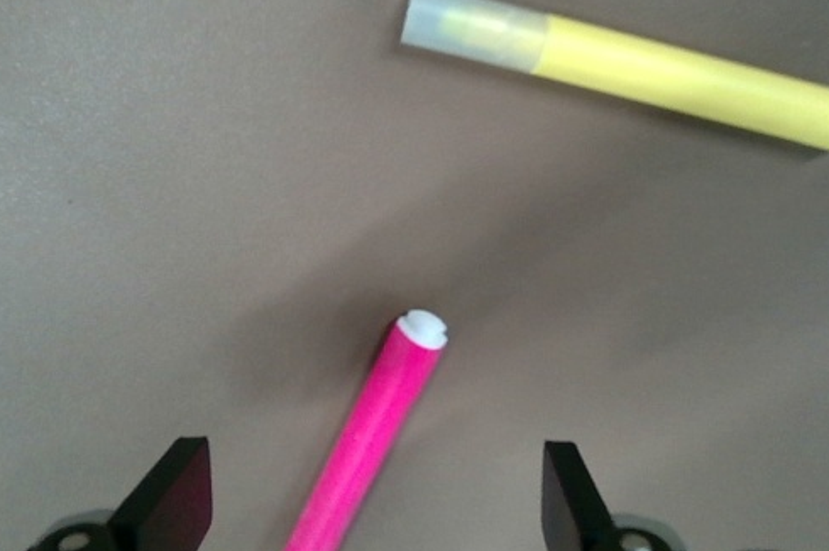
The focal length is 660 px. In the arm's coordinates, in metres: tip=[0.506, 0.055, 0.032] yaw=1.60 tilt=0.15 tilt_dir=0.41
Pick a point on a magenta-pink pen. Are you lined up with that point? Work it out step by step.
Magenta-pink pen: at (362, 452)
Spot straight below the gripper: (381, 403)
Offset right in the picture ≈ -0.006 m
Offset up in the picture ≈ -0.017 m
Picture right, in the arm's axes = (cos(yaw), sin(yaw)) = (cos(1.60), sin(1.60)) = (-0.029, 1.000)
Picture up, in the arm's axes = (-sin(yaw), cos(yaw)) = (-1.000, -0.029)
Move = offset right × picture right + offset up × picture up = -0.006 × (-0.029, 1.000) + (-0.017) × (-1.000, -0.029) = (0.017, -0.006) m
Target = tip + move = (0.506, 0.055) + (0.017, -0.006) = (0.523, 0.049) m
Length of the move = √(0.017² + (-0.006)²) = 0.018 m
Lined up (within 0.02 m)? 0.018 < 0.02, so yes
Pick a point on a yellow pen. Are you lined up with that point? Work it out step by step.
Yellow pen: at (642, 68)
Spot straight below the gripper: (381, 403)
Offset right in the picture ≈ 0.070 m
Offset up in the picture ≈ 0.095 m
Picture right, in the arm's axes = (cos(yaw), sin(yaw)) = (cos(1.60), sin(1.60)) = (-0.029, 1.000)
Picture up, in the arm's axes = (-sin(yaw), cos(yaw)) = (-1.000, -0.029)
Move = offset right × picture right + offset up × picture up = 0.070 × (-0.029, 1.000) + 0.095 × (-1.000, -0.029) = (-0.097, 0.067) m
Target = tip + move = (0.506, 0.055) + (-0.097, 0.067) = (0.409, 0.122) m
Length of the move = √((-0.097)² + 0.067²) = 0.118 m
Lined up (within 0.02 m)? 0.118 ≥ 0.02, so no
